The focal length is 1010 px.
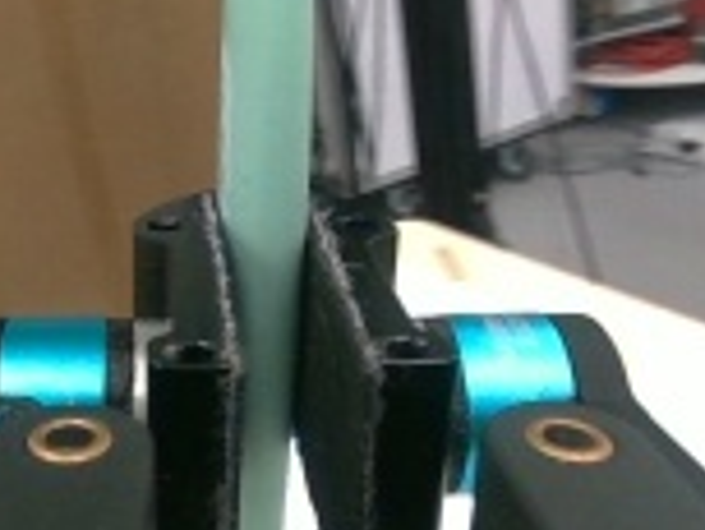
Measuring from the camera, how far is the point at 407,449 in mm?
81

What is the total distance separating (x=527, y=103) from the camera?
274.5cm

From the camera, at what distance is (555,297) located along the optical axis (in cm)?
68.7

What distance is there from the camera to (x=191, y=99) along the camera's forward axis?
2.062m

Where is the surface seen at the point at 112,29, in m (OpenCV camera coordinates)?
(-0.471, -0.464, 1.916)

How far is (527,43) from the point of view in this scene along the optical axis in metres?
2.697

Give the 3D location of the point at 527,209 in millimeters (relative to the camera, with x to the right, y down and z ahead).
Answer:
(408, -137, 2564)

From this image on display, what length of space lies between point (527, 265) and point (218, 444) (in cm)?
67.3

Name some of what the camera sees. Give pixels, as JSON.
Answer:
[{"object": "handle", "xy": [264, 39]}]

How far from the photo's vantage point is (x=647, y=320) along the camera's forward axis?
641 mm

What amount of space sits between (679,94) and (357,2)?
1884 mm

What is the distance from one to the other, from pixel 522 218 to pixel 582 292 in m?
1.849

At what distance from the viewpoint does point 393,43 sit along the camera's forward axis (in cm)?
159.1

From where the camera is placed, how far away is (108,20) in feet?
6.253
